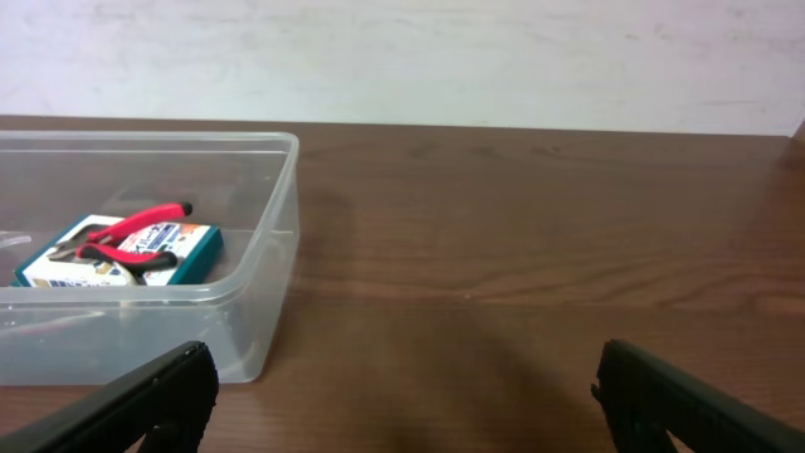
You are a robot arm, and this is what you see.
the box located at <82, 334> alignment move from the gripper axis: Left by 18.0 centimetres; down by 8.0 centimetres
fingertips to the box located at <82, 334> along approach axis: 10.9 centimetres
